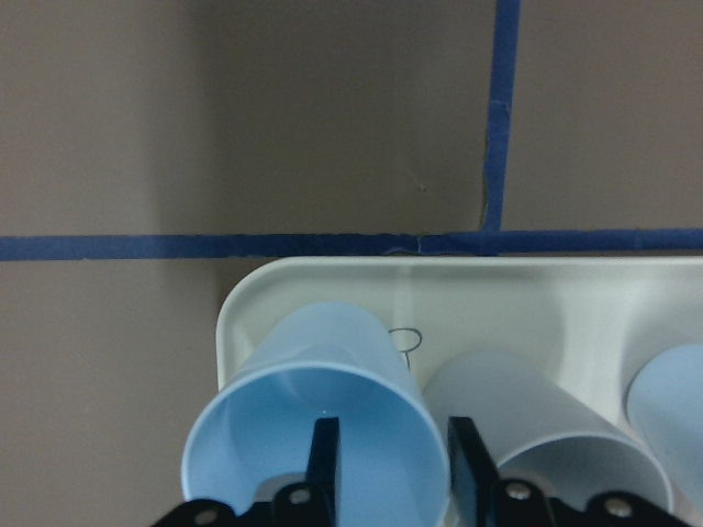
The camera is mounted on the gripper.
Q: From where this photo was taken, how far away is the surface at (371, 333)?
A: 19.3 cm
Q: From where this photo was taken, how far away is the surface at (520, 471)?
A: 20.8 cm
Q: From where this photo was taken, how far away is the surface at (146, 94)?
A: 18.9 cm
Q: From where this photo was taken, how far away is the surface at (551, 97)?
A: 20.8 cm
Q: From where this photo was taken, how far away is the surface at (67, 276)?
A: 20.4 cm
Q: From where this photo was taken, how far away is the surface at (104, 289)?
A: 20.7 cm
